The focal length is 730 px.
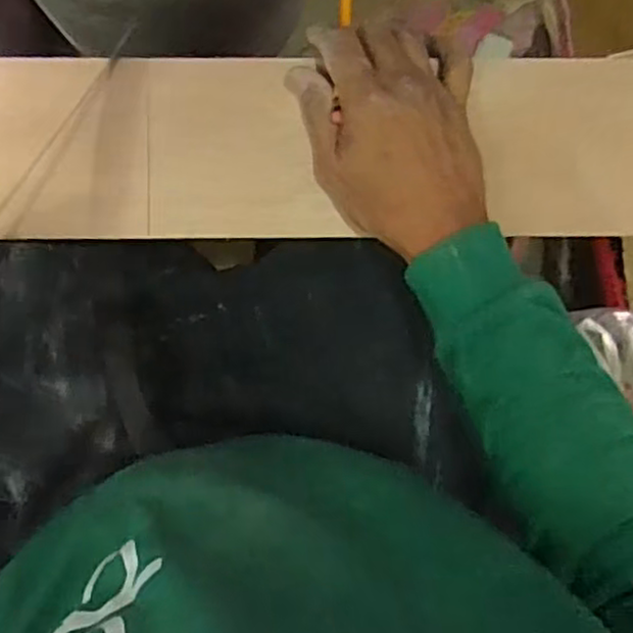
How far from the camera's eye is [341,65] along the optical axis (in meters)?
0.46

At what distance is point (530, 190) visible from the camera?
50.2 cm

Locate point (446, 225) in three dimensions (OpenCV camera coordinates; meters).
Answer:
(0.077, -0.055, 0.441)

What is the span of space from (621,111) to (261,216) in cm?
25.1

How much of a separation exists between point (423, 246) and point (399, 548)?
0.17 m

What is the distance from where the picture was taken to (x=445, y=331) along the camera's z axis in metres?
0.45

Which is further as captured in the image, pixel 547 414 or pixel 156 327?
pixel 156 327

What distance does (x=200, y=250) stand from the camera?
536 millimetres

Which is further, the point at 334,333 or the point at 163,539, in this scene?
the point at 334,333

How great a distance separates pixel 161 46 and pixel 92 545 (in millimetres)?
555

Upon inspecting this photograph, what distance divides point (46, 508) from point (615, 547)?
33.4cm

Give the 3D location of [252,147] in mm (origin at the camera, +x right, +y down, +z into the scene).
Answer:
(-43, -114, 488)

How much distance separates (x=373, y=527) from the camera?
15.20 inches

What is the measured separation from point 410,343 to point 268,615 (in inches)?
9.46

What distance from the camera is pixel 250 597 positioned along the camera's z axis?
325 millimetres

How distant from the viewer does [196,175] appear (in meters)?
0.49

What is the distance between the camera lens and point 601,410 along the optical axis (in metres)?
0.41

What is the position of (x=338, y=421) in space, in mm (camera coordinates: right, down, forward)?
(15, 75, 535)

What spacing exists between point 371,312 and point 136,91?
0.22m

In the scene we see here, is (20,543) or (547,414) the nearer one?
(547,414)

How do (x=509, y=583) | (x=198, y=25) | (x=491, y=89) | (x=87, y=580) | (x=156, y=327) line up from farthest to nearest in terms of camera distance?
(x=198, y=25), (x=156, y=327), (x=491, y=89), (x=87, y=580), (x=509, y=583)

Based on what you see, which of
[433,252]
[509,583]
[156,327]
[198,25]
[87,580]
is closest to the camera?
[509,583]

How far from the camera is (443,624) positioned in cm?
31.3
